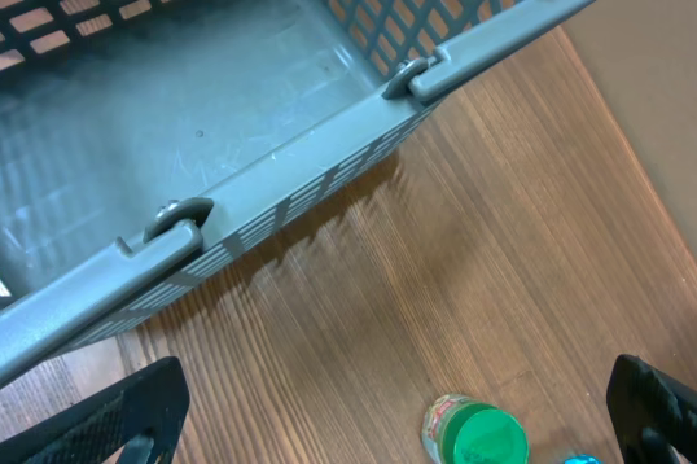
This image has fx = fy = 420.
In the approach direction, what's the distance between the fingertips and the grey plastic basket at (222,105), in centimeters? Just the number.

33.1

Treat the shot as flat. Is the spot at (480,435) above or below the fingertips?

below

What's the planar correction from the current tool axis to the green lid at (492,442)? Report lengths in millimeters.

75 to the right; 226 down

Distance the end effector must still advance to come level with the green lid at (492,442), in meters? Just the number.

0.155

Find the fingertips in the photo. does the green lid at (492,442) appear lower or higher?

lower

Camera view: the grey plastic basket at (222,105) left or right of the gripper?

left

